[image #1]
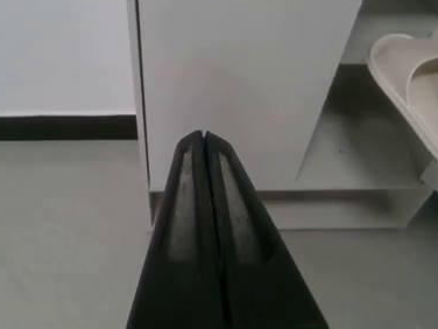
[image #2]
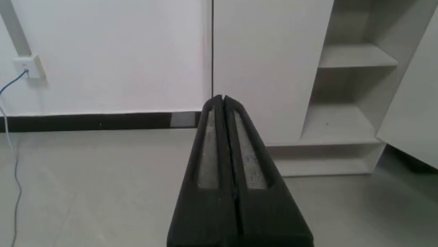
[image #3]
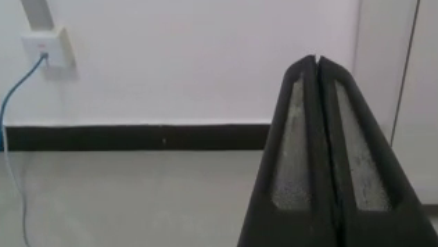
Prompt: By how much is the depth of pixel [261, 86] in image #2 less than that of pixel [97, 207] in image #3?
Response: 24.1 centimetres

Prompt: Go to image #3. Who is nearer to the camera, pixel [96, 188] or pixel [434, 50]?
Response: pixel [434, 50]

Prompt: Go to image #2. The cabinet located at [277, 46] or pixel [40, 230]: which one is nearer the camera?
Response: the cabinet located at [277, 46]

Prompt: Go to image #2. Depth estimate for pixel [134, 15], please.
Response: 72.3 centimetres

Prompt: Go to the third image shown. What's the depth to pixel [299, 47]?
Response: 76.1 centimetres

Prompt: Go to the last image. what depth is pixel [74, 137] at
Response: 91.4 centimetres

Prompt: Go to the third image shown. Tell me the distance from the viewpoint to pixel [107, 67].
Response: 81.9 centimetres

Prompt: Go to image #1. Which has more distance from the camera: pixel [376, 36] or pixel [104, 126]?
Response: pixel [104, 126]

